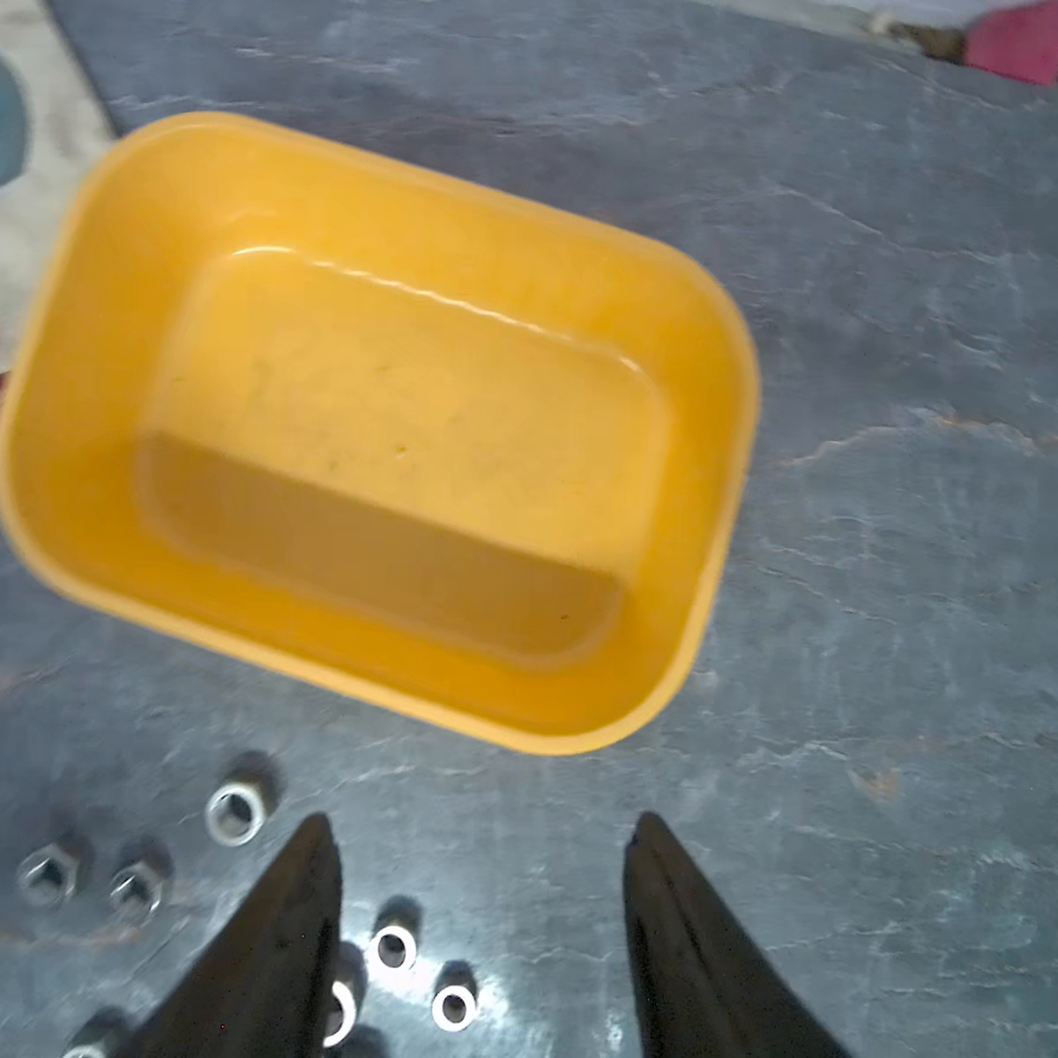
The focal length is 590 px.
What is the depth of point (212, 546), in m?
0.26
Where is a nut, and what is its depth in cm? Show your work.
Pixel: (46, 879)
Opposite edges: (20, 891), (79, 861)
Size in pixels = sqrt((79 - 20)**2 + (891 - 861)**2) = 66 px
Physical size ~ 2.8 cm
Depth = focal length * physical size / size in pixels = 590 * 2.8 / 66 = 25.0 cm
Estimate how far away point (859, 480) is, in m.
0.26
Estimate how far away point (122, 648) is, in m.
0.26
